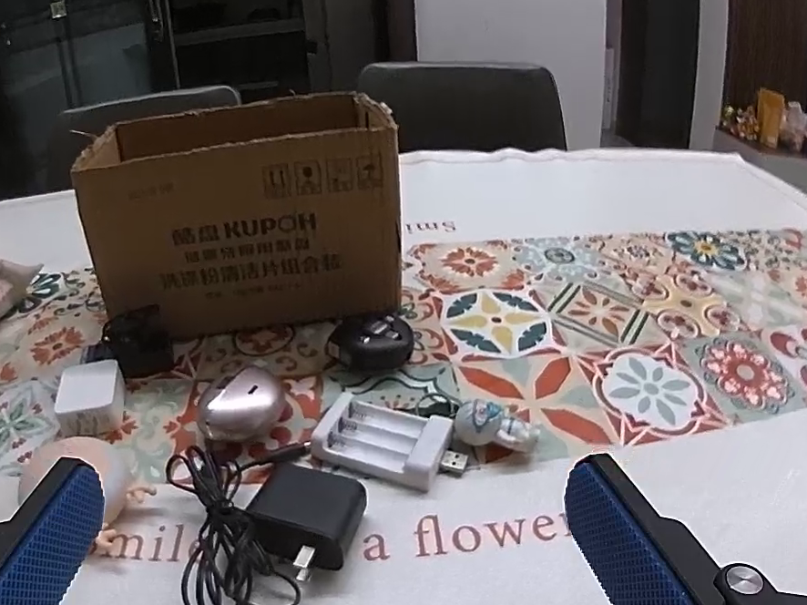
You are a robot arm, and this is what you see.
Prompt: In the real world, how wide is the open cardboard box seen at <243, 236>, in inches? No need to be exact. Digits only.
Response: 9

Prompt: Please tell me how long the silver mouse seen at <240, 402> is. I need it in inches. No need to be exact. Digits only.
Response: 2

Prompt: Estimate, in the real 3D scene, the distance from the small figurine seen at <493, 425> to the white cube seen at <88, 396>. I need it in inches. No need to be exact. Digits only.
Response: 10

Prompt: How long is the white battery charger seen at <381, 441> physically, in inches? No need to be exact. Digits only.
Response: 3

